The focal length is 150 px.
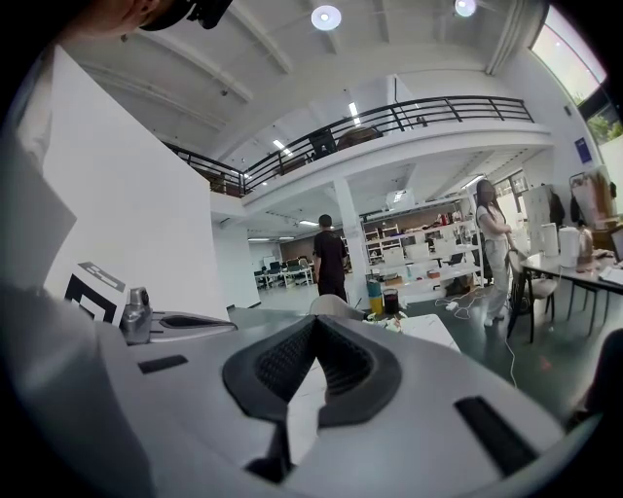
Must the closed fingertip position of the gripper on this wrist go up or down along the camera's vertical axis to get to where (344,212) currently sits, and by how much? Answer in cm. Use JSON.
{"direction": "up", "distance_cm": 66.9}

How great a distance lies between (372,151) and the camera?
2164 millimetres

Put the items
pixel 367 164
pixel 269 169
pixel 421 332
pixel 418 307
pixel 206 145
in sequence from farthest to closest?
pixel 206 145, pixel 269 169, pixel 367 164, pixel 418 307, pixel 421 332

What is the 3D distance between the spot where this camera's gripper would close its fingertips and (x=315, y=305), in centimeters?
113.7

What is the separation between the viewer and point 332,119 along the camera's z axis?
4.46m

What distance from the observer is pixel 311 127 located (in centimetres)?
486.2

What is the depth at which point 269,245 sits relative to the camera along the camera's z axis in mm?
6121

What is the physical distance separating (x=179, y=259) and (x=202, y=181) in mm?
793

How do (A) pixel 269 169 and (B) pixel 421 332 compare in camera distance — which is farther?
(A) pixel 269 169

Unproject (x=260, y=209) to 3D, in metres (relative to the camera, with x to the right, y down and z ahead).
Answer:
(-1.251, -0.894, 3.276)

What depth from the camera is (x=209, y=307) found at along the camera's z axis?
103.9cm

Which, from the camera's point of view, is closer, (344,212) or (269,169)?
(344,212)

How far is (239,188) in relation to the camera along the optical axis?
3.63 metres

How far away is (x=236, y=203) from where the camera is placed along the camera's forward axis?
3288mm

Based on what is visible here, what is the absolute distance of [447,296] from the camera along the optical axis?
2.00 metres

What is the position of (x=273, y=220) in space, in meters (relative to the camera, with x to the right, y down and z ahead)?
(-1.294, -0.872, 4.529)

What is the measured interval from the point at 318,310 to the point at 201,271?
3.361 ft

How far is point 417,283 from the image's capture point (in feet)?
7.14

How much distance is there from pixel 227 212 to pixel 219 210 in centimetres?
19.2

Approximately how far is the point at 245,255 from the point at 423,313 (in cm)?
514.8

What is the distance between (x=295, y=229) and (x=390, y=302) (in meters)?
4.36

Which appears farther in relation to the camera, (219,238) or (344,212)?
(219,238)

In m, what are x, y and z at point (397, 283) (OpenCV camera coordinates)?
(1.458, 0.624, 2.339)

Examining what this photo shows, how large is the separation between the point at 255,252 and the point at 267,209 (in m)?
2.76

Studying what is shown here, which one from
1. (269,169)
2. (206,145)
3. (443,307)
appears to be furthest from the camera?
(206,145)

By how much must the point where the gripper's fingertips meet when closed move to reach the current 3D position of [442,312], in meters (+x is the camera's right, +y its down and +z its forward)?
(1.807, 0.859, 1.477)

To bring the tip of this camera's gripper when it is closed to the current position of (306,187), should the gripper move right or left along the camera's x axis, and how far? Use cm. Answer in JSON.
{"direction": "left", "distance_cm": 14.6}
